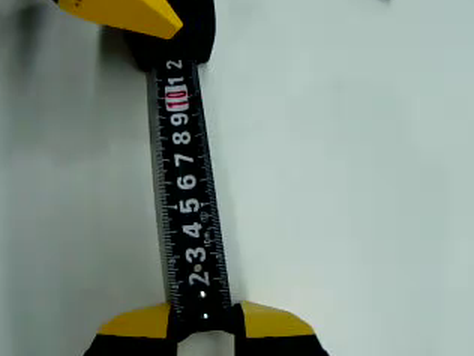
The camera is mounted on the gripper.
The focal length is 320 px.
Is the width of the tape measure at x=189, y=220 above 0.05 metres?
No.
